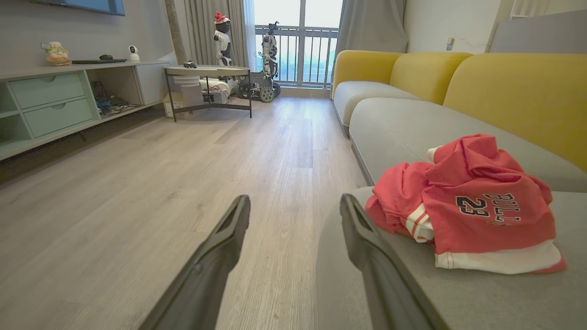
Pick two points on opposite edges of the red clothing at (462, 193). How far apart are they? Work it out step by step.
Real span ≈ 16.0 cm
Edge pixels: (460, 138), (466, 268)
Span in pixels = √((466 − 460)² + (268 − 138)²) = 130 px
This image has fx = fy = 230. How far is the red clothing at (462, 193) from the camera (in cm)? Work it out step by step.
Distance = focal length × real span / span in pixels = 230 × 16.0 / 130 = 28.3 cm
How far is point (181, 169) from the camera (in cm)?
130.0
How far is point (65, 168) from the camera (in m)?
1.282
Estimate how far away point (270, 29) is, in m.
3.038
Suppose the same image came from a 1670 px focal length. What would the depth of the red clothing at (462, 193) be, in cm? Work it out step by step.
Distance = focal length × real span / span in pixels = 1670 × 16.0 / 130 = 205.5 cm
